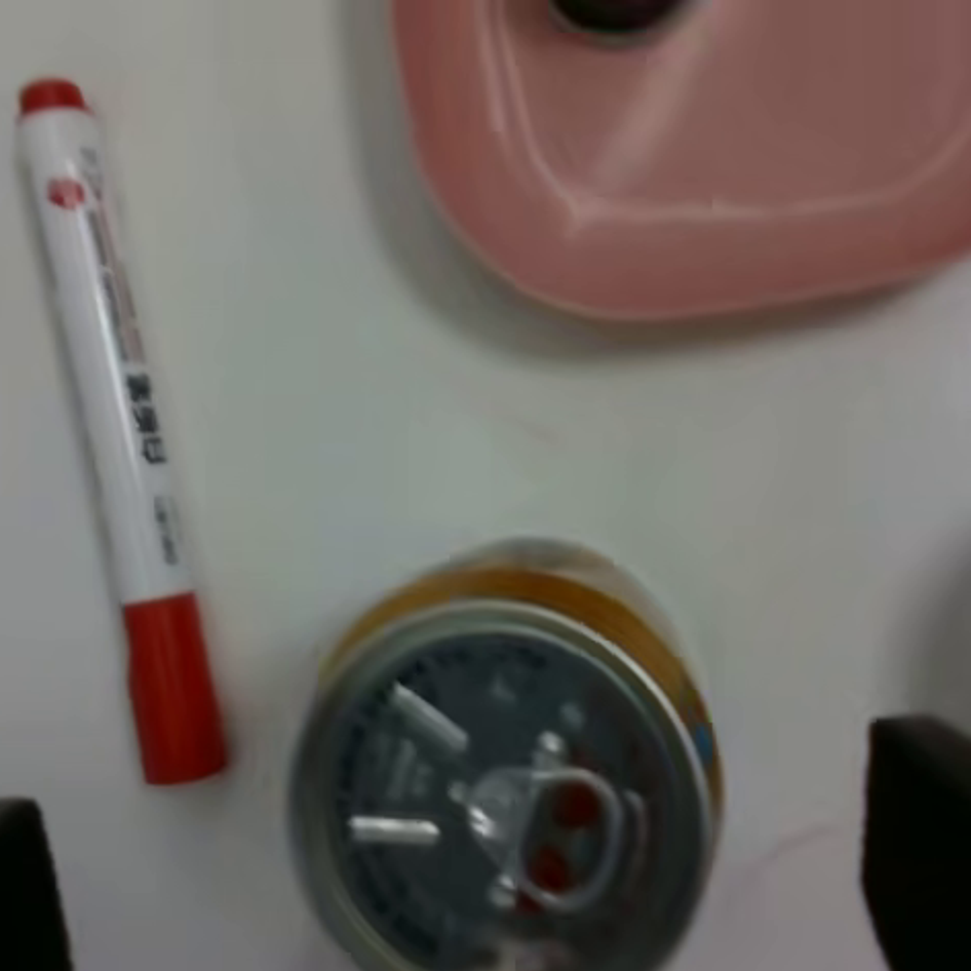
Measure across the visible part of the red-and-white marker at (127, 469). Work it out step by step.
Real size ≈ 15.7 cm
Opposite edges: (51, 80), (189, 781)
Size in pixels = √((189 - 51)² + (781 - 80)²) = 714 px
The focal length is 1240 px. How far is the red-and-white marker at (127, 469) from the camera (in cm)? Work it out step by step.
Depth = focal length · real size / size in pixels = 1240 · 15.7 / 714 = 27.3 cm
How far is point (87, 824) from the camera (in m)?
0.295
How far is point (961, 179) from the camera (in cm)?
25.3
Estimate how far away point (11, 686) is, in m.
0.298
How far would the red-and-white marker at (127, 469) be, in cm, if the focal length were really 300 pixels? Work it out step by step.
Depth = focal length · real size / size in pixels = 300 · 15.7 / 714 = 6.6 cm
